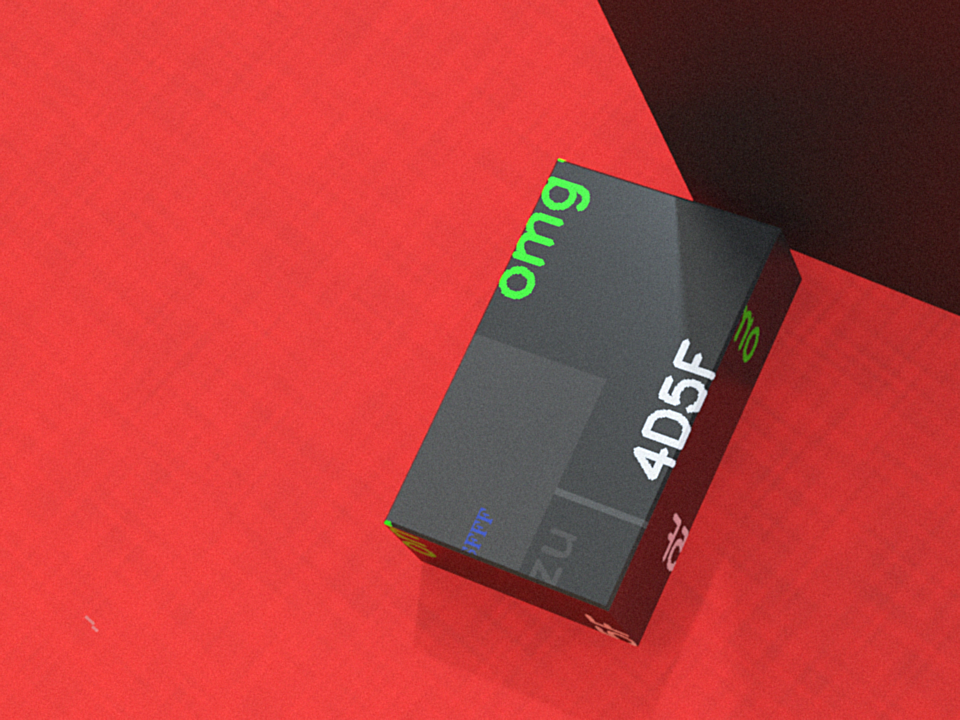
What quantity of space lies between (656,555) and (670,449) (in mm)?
25

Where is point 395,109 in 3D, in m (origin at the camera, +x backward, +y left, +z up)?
(-0.646, 0.021, 0.063)

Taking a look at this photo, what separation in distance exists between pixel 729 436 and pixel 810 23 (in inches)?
5.36

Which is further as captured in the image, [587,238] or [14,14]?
[14,14]

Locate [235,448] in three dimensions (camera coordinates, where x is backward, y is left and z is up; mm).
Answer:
(-623, 60, -22)

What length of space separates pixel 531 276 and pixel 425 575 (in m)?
0.075

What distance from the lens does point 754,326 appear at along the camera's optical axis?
0.576 metres

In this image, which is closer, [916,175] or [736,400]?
[916,175]

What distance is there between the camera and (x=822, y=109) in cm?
51.1

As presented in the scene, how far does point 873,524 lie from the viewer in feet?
1.872

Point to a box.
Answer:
(597, 399)

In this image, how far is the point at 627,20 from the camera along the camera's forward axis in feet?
1.709

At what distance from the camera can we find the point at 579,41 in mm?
638

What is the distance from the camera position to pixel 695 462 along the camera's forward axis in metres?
0.569

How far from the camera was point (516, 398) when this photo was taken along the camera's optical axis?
0.573m

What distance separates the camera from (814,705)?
559 mm

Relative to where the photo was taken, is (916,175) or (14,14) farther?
(14,14)

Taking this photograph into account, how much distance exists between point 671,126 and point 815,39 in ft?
0.288
